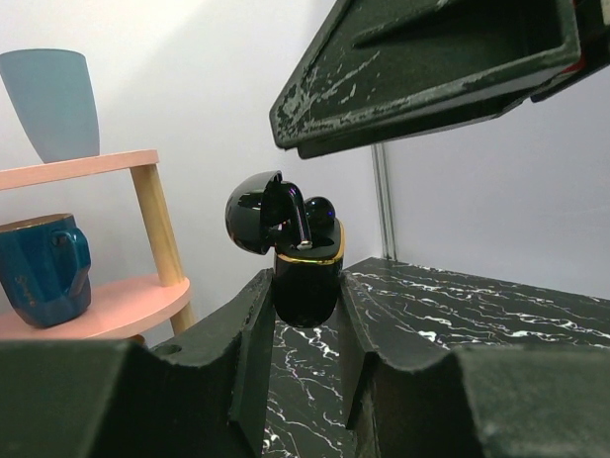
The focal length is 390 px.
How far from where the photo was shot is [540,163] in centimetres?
72.0

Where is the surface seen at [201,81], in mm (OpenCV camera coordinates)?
(-195, -277, 727)

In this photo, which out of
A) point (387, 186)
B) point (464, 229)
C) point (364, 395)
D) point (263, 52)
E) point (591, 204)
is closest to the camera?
point (364, 395)

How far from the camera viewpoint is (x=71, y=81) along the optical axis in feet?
1.273

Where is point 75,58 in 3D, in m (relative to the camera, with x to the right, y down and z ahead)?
(-0.232, -0.172, 0.390)

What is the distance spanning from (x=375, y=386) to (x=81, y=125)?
0.439 m

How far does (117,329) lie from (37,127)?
8.56 inches

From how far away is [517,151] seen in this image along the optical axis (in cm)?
74.7

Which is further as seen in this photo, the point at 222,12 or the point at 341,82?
the point at 222,12

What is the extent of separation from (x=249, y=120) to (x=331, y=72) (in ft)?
2.348

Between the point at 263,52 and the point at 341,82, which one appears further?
the point at 263,52

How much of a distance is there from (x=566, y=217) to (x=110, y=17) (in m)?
0.872

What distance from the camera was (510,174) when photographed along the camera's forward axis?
0.769 m

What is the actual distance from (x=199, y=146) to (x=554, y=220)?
27.26 inches

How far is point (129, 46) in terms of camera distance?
0.648m

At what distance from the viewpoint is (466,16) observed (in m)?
0.104

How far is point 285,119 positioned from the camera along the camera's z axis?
117mm

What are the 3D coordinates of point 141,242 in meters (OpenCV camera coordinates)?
(-0.291, 0.025, 0.690)

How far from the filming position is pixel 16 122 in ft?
1.851

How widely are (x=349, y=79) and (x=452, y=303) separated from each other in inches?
27.09

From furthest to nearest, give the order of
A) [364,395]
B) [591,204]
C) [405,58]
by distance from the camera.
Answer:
[591,204], [405,58], [364,395]

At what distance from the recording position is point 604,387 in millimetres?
31

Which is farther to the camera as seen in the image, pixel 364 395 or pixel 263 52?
pixel 263 52
